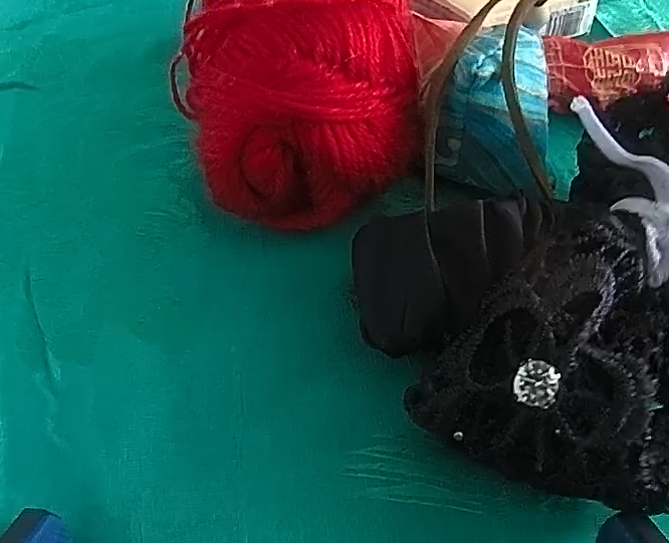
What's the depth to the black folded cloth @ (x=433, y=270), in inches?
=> 5.0 in.
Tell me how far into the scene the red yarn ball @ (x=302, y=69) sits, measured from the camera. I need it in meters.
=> 0.130 m.
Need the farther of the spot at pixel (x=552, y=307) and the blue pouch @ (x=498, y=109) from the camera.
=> The blue pouch @ (x=498, y=109).
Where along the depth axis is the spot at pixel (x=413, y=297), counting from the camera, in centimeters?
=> 12.7 cm.
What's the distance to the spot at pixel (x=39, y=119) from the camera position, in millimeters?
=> 192 mm.
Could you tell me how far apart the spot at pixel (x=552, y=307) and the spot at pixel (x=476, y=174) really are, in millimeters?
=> 58 mm.
